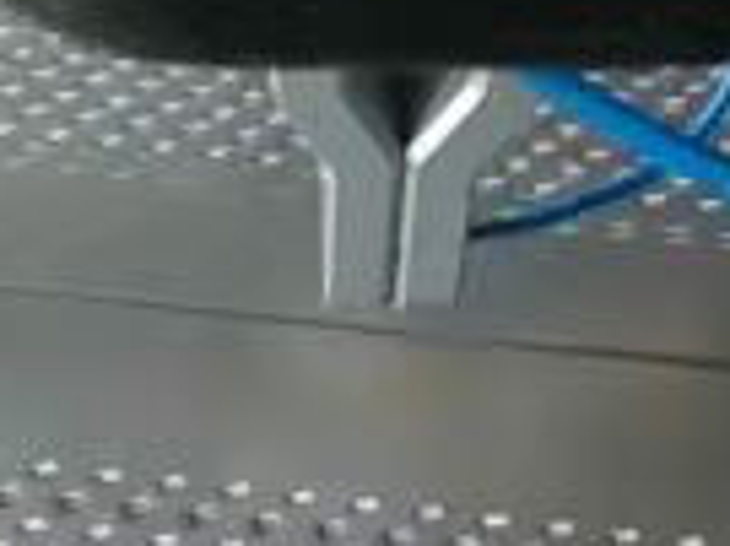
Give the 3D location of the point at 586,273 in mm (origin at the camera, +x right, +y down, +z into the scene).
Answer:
(77, 0, 578)

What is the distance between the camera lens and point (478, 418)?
1.756 ft

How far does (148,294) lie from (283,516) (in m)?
0.095

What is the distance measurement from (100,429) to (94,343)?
0.111 ft

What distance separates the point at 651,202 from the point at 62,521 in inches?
9.60

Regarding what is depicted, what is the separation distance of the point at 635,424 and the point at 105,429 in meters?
0.171

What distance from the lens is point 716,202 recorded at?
1.985 feet

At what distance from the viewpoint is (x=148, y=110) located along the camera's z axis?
1.989ft

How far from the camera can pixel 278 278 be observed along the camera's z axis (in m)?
0.562

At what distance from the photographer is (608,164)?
2.007ft

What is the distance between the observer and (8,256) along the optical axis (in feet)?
1.828

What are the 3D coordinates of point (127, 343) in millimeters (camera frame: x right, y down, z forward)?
(-79, 23, 540)

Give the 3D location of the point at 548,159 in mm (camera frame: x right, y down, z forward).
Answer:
(68, -42, 610)

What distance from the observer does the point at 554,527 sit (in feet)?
1.694

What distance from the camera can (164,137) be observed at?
1.960 ft

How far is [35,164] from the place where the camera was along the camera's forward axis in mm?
584
